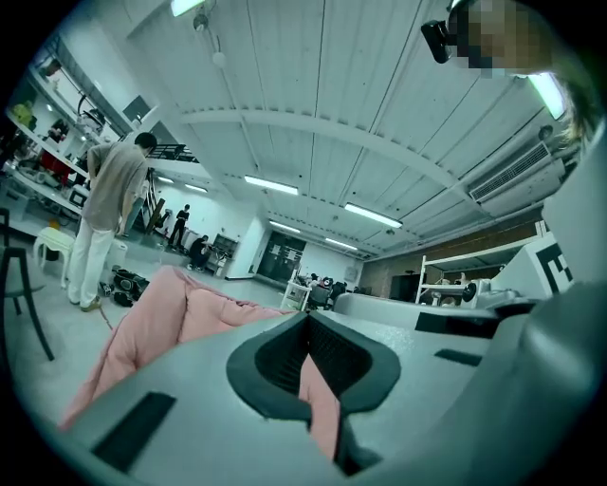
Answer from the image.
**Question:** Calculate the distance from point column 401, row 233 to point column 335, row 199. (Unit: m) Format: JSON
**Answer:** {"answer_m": 2.03}

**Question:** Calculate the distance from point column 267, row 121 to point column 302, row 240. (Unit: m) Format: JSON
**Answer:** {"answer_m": 3.39}

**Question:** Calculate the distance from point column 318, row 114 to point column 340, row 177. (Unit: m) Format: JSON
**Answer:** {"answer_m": 1.25}

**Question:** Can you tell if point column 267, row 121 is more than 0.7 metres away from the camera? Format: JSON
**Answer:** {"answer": true}

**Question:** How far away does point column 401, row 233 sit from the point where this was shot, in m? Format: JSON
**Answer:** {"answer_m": 3.42}

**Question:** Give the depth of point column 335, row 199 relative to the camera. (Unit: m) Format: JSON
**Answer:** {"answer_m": 3.31}

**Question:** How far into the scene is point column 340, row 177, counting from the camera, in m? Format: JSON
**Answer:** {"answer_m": 2.58}

